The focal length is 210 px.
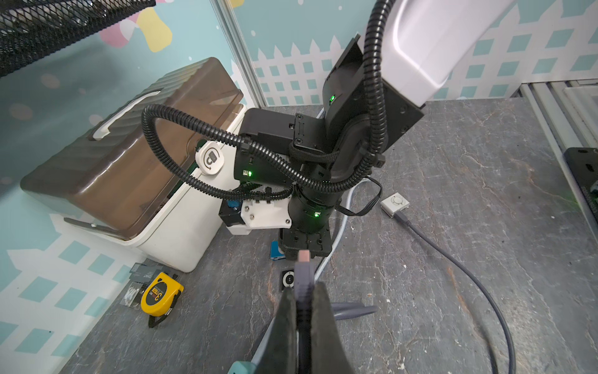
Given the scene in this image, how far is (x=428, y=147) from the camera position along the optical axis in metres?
0.439

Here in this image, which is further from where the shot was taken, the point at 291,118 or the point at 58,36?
the point at 58,36

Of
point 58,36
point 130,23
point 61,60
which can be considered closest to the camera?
point 58,36

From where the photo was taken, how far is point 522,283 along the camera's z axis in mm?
263

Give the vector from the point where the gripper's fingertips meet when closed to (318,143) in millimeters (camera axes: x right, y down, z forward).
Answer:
(15, -83, 96)

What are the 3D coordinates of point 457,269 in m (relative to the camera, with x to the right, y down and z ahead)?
(0.215, 0.114, 0.290)

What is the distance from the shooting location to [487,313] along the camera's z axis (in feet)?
0.830

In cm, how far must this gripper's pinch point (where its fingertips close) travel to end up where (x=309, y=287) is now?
0.8

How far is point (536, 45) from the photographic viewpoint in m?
0.434

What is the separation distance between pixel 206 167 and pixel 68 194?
0.162 metres

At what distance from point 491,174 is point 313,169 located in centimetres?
36.3

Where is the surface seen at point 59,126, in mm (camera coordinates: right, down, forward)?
(-400, -84, 344)

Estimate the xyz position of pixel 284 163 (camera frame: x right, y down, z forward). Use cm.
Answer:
(-1.5, -1.4, 17.6)

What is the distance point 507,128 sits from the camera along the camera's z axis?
0.419 meters

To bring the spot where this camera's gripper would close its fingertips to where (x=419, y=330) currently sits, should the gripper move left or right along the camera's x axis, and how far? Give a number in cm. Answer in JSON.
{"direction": "right", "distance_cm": 14.5}

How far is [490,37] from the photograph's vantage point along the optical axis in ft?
1.474

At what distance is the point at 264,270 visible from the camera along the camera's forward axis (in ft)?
1.168

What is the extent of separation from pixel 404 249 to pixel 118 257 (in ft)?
1.804

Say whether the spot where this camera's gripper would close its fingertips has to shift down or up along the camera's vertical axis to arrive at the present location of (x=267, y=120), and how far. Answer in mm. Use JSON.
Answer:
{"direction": "up", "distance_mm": 102}

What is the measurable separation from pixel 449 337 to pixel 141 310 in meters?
0.472

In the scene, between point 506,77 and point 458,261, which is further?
point 506,77

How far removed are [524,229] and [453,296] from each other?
5.76 inches

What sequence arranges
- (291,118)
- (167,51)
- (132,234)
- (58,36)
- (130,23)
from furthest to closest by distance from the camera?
(167,51) → (130,23) → (132,234) → (58,36) → (291,118)

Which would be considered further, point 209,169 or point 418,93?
point 209,169

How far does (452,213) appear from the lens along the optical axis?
0.339 metres

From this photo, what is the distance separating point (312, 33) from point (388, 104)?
528 mm

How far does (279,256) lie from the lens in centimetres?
35.7
